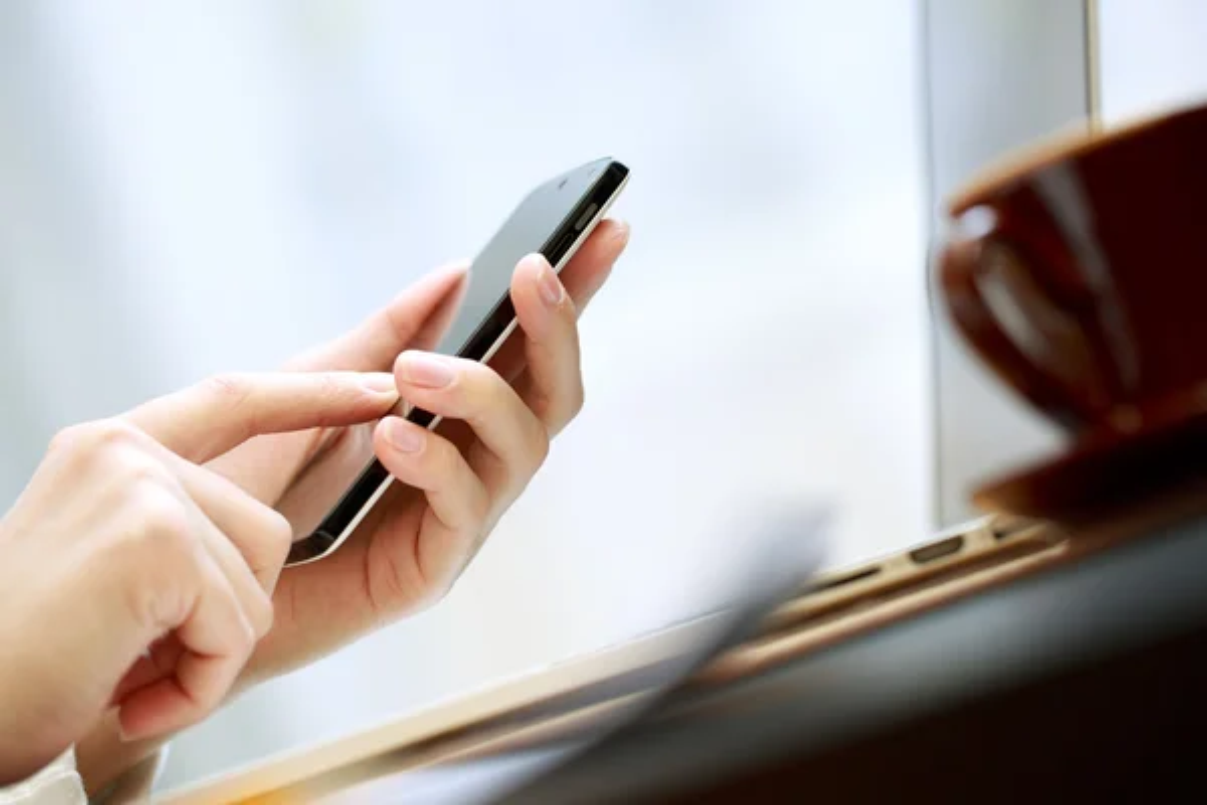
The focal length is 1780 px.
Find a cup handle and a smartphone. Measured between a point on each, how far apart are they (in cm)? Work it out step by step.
Cup handle: at (1000, 341), depth ≈ 33.2 cm
Smartphone: at (487, 310), depth ≈ 48.8 cm
Gap in the image plane ≈ 10.6 cm
Depth gap = 48.8 - 33.2 = 15.6 cm
Distance = sqrt(gap in the image plane^2 + depth gap^2) = sqrt(10.6^2 + 15.6^2) = 18.9 cm
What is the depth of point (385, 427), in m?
0.464
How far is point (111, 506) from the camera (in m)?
0.401
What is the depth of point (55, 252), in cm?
65.3
